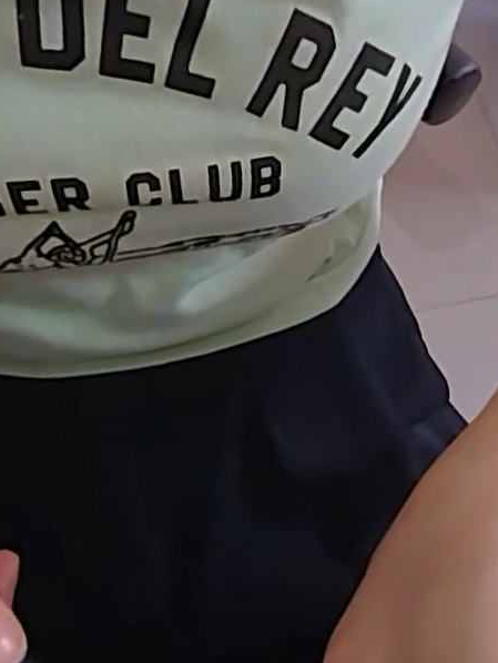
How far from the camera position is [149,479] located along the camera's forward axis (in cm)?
30.5

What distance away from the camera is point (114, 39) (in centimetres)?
16.6

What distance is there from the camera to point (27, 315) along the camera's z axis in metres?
0.266

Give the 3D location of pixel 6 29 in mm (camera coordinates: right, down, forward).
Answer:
(-48, -61, 161)

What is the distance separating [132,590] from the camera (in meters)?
0.313

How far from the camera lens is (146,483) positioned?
304 millimetres

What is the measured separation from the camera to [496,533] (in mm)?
150

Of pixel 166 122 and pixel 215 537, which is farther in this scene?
pixel 215 537

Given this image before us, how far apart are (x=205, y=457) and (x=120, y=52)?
0.181 meters

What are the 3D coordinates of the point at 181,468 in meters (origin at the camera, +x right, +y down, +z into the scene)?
(-0.027, 0.056, 0.308)

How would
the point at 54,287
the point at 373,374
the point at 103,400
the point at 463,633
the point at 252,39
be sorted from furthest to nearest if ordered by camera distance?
the point at 373,374
the point at 103,400
the point at 54,287
the point at 252,39
the point at 463,633

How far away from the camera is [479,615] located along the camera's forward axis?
0.456 feet

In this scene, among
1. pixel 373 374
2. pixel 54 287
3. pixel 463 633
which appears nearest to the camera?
pixel 463 633

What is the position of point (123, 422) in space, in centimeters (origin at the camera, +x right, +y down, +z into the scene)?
(-4.9, 3.7, 30.4)

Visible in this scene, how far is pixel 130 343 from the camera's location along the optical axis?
28.1 cm

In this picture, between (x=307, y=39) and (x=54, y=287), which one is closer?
(x=307, y=39)

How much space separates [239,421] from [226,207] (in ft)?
0.447

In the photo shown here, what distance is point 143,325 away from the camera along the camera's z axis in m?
0.276

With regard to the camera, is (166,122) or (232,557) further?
(232,557)

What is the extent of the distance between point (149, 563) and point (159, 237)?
0.528 feet

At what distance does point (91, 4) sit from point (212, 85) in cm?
2.9
